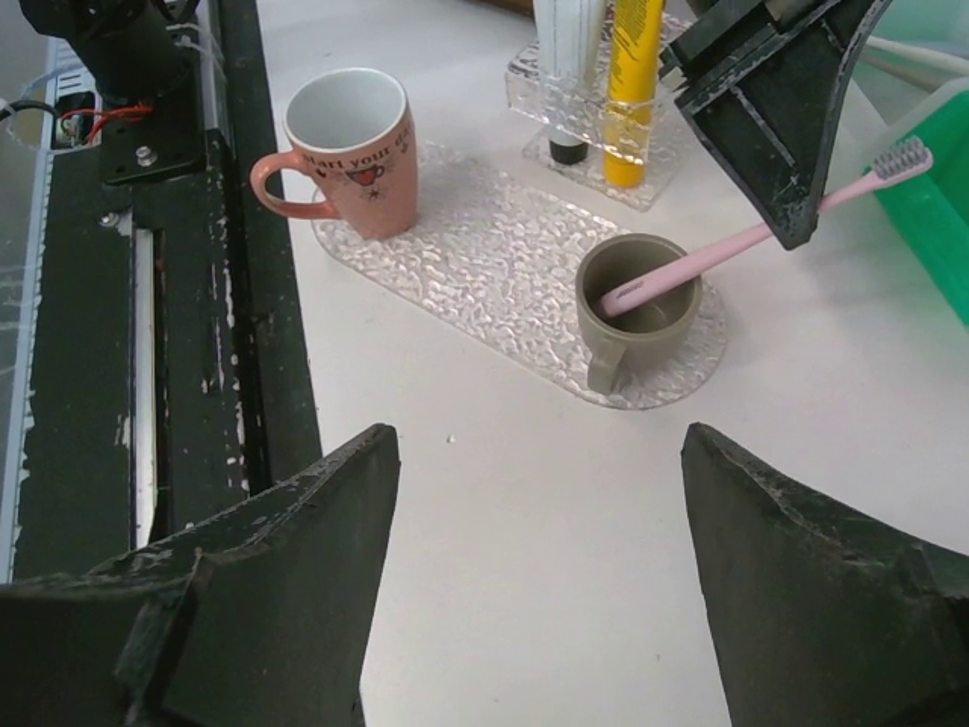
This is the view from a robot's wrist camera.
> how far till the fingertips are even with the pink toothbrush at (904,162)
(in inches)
5.7
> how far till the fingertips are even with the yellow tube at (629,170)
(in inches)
11.3
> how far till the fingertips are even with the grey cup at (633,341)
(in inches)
5.2
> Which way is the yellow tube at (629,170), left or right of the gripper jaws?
right
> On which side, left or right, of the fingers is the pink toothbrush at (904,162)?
right
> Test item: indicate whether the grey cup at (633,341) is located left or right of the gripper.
right
